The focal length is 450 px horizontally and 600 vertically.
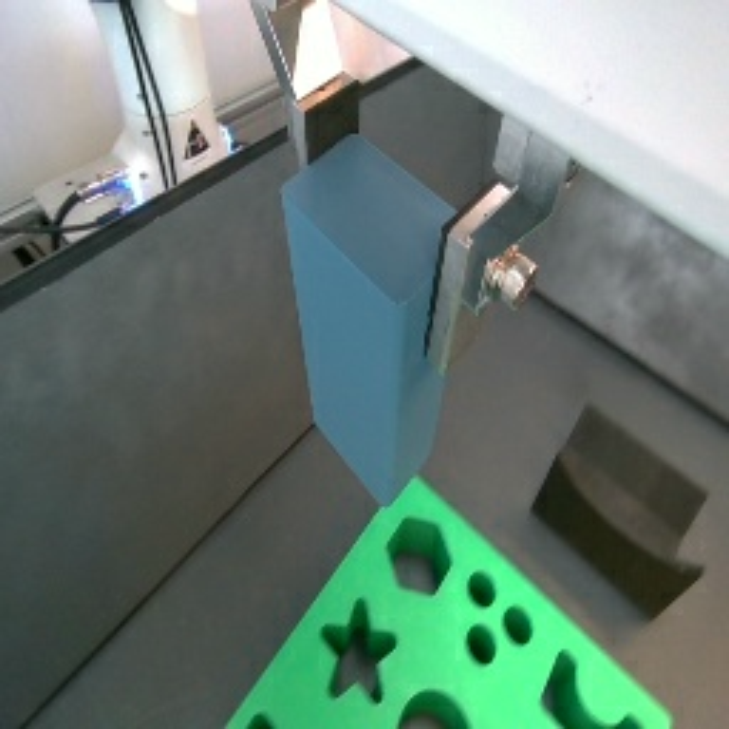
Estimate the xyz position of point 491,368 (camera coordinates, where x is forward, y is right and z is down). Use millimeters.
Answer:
(534, 162, 1)

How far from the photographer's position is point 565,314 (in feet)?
1.914

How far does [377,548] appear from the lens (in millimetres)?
362

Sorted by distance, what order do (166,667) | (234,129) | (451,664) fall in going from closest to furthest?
(451,664)
(166,667)
(234,129)

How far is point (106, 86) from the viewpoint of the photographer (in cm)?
71.5

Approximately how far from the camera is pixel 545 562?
0.413m

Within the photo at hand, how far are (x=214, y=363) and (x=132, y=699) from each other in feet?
0.707

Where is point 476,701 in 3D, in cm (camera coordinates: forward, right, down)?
(30.7, 8.4, 17.4)

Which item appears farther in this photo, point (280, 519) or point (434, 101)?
point (434, 101)

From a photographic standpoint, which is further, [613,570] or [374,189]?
[613,570]

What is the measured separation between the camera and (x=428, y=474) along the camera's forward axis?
45.7cm

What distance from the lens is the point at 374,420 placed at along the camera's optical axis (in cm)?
16.3

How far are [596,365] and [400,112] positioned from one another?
337 millimetres

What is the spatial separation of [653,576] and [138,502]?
435mm

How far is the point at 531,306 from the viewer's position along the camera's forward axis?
59.3 cm

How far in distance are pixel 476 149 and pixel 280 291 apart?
0.348m

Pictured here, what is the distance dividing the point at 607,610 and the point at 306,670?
269 mm

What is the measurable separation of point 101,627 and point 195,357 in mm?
184

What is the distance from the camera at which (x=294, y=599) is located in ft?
1.275

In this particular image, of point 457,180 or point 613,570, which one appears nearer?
point 613,570

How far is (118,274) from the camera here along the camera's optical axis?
1.233ft

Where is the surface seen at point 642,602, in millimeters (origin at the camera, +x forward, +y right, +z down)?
(385, 250, 154)

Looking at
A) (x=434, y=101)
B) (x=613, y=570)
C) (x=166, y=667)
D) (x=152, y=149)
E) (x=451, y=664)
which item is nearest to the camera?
(x=451, y=664)
